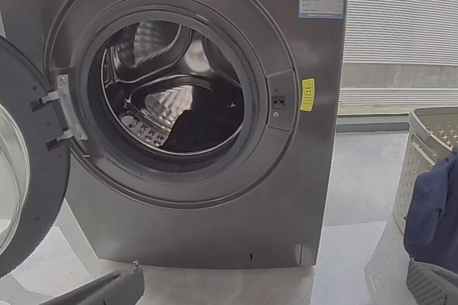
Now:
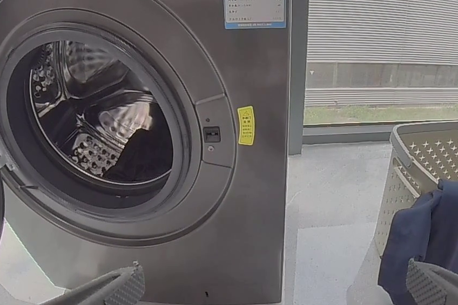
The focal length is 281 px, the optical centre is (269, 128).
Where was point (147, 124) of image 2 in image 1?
[192, 106]
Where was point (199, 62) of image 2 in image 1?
[274, 42]
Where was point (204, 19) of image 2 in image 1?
[282, 8]
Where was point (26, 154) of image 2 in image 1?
[98, 124]
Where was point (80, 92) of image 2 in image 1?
[129, 76]
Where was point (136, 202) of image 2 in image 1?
[197, 167]
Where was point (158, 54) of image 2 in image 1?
[240, 35]
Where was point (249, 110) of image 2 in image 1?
[311, 82]
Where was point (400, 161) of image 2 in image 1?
[418, 136]
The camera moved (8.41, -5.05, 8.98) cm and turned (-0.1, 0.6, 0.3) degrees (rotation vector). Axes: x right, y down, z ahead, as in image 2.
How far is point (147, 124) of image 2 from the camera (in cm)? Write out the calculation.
Same point in image 1: (192, 106)
Lens distortion: too large to triangulate
Depth by eye ≈ 65.3 cm
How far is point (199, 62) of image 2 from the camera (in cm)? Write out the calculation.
Same point in image 1: (274, 42)
Lens distortion: small
With the camera's turn undone = (274, 42) rotated by (0.1, -0.6, -0.3) degrees = (271, 41)
Shift in x = 271 - 199 = 72 px
Pixels from centre = 271 - 269 = 2 px
Depth = (focal length × move right - pixels from centre × move ahead) / shift = (281 × 8.41 - 2 × 8.98) / 72 = (2363.21 - 17.96) / 72 = 2345.25 / 72 = 32.6 cm
